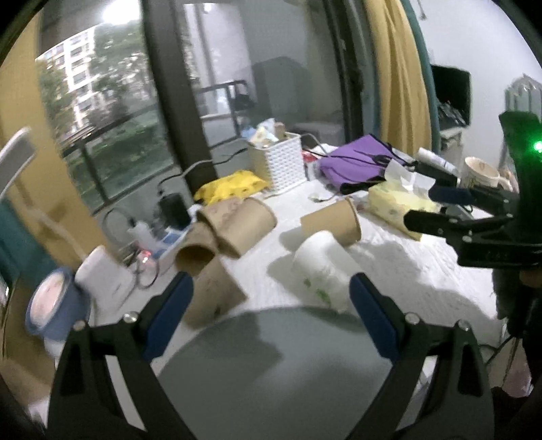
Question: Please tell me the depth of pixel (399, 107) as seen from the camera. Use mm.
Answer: 743 mm

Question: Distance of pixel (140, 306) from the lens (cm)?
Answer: 27.5 cm

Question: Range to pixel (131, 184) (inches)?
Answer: 16.8 in

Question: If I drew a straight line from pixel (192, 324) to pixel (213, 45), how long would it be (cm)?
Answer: 63.2 cm

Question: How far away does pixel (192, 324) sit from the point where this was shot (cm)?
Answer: 21.3 cm

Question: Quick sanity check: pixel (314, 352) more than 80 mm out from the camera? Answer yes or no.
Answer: yes

